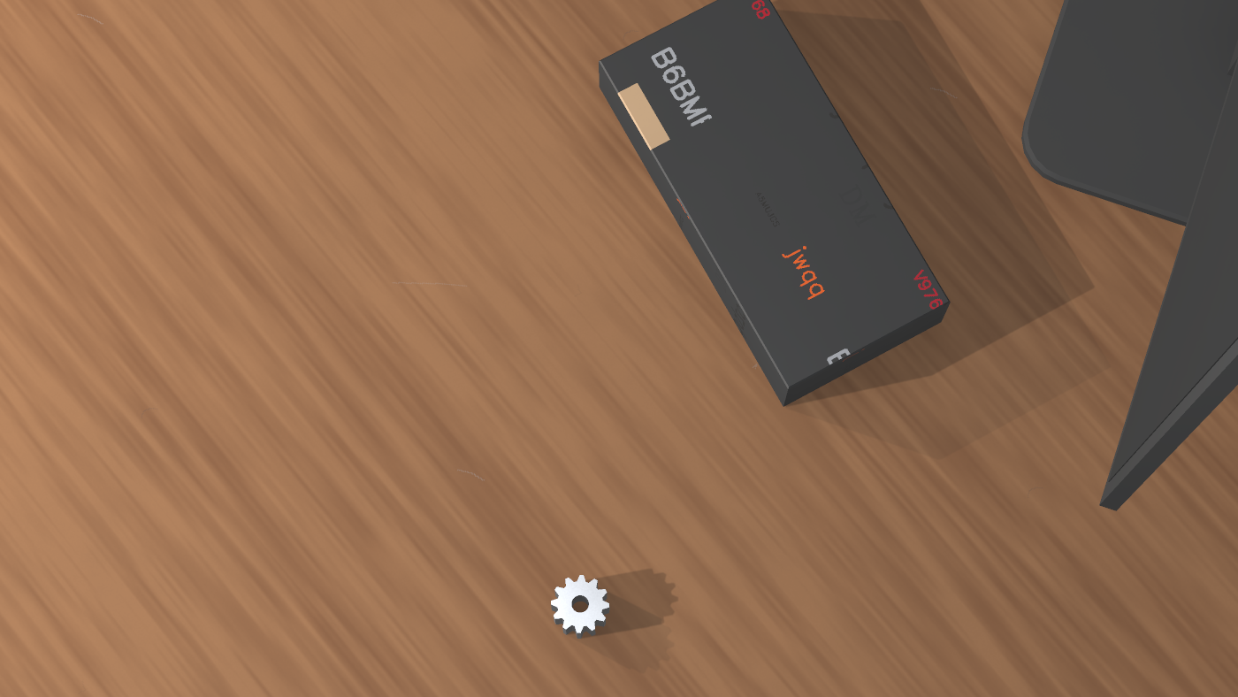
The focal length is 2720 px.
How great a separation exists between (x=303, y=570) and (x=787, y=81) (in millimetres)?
343

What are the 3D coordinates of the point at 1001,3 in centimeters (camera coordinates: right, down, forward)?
(19.9, -18.0, 141.8)

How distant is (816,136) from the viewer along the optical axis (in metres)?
1.357

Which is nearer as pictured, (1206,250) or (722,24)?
(1206,250)

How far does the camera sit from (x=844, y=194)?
1.350 metres

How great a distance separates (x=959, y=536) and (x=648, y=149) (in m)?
0.247

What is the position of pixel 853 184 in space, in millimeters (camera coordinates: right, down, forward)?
(117, -82, 1351)

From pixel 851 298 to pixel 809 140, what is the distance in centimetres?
8.4

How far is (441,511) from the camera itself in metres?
1.352

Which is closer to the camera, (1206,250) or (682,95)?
(1206,250)

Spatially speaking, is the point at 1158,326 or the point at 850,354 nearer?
the point at 1158,326

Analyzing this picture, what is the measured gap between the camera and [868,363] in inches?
53.96

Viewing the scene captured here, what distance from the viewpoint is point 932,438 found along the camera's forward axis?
136.1 cm

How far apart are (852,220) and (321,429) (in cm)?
28.5

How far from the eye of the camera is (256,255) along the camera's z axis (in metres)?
1.384

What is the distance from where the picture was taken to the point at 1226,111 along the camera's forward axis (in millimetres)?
1243

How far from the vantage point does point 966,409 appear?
136.5 centimetres
